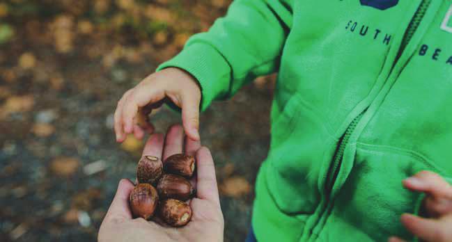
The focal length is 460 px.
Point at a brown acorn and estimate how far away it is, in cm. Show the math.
Location: (175, 188)
Opposite edges: (158, 183), (193, 192)
Size in the image = √((193 − 158)² + (192 − 183)²) = 36 px
Real size ≈ 2.6 cm
Distance = focal length × real size / size in the image = 460 × 2.6 / 36 = 33.2 cm
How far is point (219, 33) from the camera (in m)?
0.324
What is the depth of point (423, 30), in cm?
24.5
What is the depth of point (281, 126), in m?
0.323
